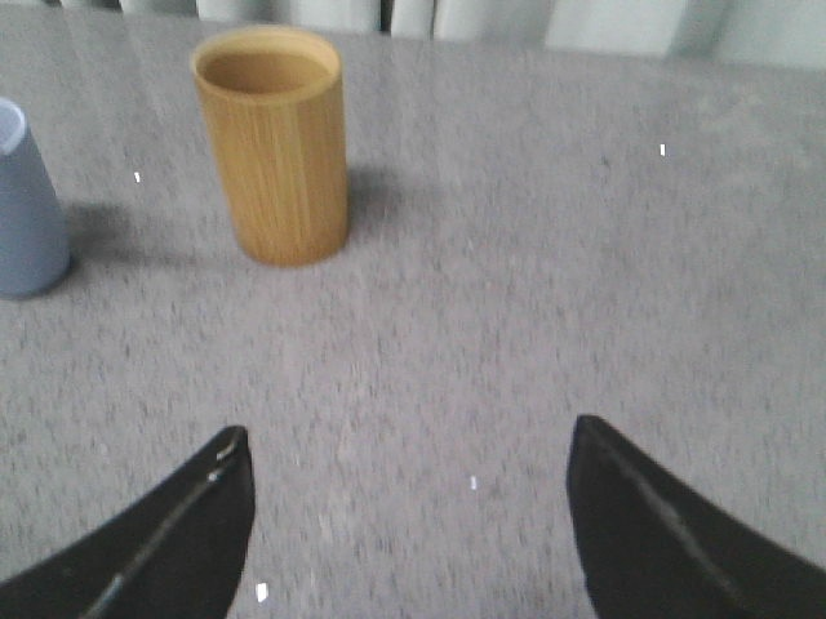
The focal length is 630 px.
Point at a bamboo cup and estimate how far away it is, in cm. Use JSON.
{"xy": [267, 80], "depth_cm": 38.2}
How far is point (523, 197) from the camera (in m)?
0.482
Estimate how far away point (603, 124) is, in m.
0.553
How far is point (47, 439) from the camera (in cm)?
33.4
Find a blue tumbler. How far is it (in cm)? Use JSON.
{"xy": [32, 225], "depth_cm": 36.6}
